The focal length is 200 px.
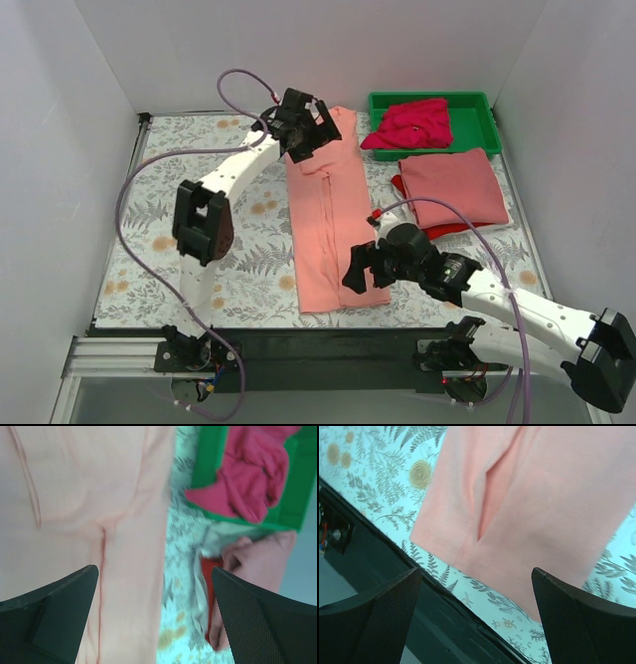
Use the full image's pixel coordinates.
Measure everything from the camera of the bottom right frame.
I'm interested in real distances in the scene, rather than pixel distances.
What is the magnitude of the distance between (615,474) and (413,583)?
0.662ft

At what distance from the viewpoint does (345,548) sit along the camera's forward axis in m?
0.37

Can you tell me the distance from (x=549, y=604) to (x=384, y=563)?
0.962ft

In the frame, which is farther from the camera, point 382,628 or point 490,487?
point 490,487

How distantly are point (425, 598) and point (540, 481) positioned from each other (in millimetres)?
226

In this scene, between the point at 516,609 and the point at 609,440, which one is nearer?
the point at 609,440

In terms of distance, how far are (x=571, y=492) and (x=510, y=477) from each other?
0.222ft

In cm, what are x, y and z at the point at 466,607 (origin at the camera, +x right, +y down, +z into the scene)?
(-1.5, 8.2, 26.6)

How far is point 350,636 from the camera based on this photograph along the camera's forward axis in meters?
0.07

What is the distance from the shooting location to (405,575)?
0.401ft

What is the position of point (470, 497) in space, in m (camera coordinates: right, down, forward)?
(-0.009, -0.062, 0.246)

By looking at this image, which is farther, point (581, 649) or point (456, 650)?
point (456, 650)

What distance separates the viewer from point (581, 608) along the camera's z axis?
0.08 m

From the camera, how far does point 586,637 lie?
0.07 metres

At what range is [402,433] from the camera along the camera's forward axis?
28.3 centimetres

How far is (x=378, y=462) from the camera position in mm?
310

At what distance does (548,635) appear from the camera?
114mm
